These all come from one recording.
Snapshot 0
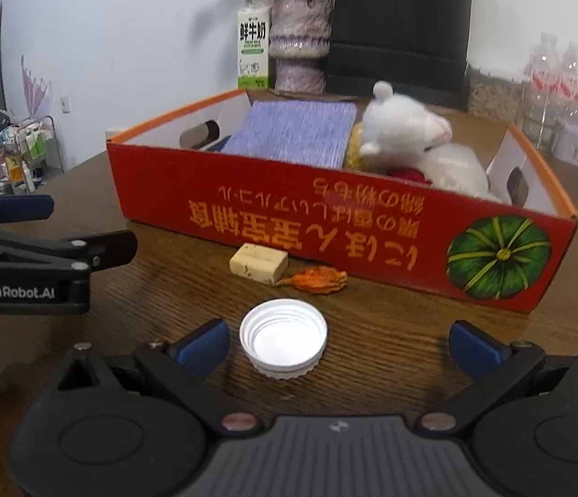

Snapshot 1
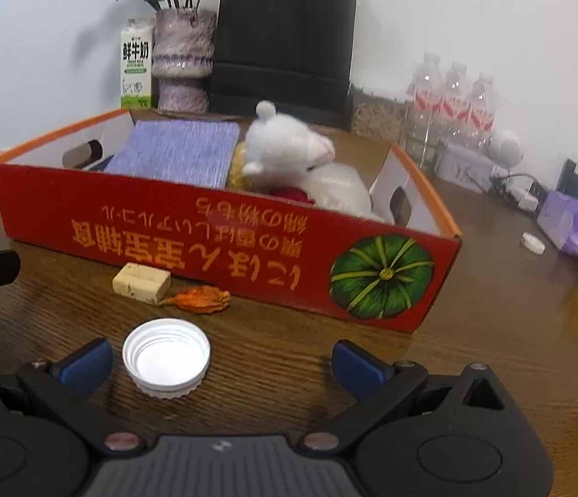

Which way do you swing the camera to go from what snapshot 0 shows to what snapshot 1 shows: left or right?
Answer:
right
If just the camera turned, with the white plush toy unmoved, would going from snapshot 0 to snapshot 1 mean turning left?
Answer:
no
